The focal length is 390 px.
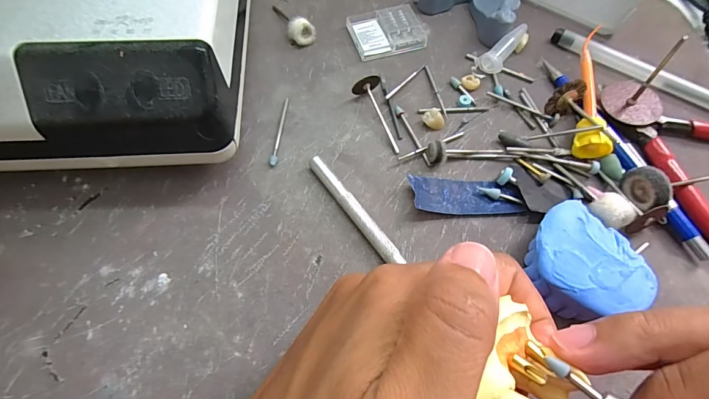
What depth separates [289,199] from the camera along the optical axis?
20.0 centimetres

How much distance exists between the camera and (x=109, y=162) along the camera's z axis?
0.587ft

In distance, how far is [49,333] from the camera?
166 mm

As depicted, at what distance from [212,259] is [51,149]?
0.081 m

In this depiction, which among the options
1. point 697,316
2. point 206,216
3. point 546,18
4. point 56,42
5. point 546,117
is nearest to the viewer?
point 697,316

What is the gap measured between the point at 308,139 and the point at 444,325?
150mm

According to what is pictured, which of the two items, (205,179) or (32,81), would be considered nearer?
(32,81)

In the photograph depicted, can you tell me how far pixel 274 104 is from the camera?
22.6 centimetres

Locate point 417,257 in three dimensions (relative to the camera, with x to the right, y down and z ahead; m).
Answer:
(0.031, 0.028, 0.190)

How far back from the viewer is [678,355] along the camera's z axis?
4.05 inches

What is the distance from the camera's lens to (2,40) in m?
0.150

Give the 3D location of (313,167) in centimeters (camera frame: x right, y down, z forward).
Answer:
(-2.1, -1.7, 20.4)

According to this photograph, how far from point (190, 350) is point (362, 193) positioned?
0.353 ft

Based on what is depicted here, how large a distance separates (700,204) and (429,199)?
0.457 ft

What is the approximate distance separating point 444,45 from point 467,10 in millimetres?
39

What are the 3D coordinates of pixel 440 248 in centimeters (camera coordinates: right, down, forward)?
(4.3, 2.4, 19.3)

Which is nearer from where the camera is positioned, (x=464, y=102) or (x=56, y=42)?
(x=56, y=42)

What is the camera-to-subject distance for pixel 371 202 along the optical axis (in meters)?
0.202

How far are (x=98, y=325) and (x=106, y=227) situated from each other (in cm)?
4.6

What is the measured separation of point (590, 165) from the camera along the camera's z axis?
8.20 inches

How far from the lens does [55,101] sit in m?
0.154

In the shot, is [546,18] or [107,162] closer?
[107,162]

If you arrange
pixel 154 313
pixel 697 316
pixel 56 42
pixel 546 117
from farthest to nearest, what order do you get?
pixel 546 117
pixel 154 313
pixel 56 42
pixel 697 316
